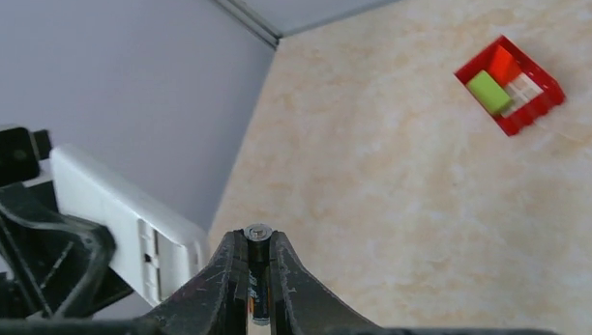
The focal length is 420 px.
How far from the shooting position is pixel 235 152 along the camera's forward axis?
89.8cm

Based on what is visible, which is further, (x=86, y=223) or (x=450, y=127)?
(x=450, y=127)

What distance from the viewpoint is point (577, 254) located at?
37.8 centimetres

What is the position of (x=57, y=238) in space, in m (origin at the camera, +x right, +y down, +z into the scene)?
(-0.140, 0.042, 0.235)

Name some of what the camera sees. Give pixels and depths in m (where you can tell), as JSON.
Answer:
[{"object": "red tray", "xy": [511, 84], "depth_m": 0.485}, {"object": "remote", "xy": [125, 214], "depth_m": 0.190}, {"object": "dark battery", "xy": [256, 272]}]

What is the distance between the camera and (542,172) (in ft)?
1.400

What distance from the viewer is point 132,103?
29.29 inches

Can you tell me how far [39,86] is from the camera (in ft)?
2.104

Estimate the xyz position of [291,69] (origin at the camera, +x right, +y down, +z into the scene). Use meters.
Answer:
(-0.010, -0.189, 0.821)

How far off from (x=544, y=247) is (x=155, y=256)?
36.5 cm

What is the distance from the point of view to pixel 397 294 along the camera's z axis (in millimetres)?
477

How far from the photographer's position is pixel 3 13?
1.993ft

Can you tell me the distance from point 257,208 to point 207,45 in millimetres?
361

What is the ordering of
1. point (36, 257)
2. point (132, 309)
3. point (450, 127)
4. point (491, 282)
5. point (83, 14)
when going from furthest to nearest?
point (132, 309), point (83, 14), point (450, 127), point (491, 282), point (36, 257)

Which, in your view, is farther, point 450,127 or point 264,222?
point 264,222

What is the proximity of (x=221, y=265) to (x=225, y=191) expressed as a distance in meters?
0.710

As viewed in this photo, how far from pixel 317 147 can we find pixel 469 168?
0.253 metres

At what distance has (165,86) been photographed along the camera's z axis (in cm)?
78.8
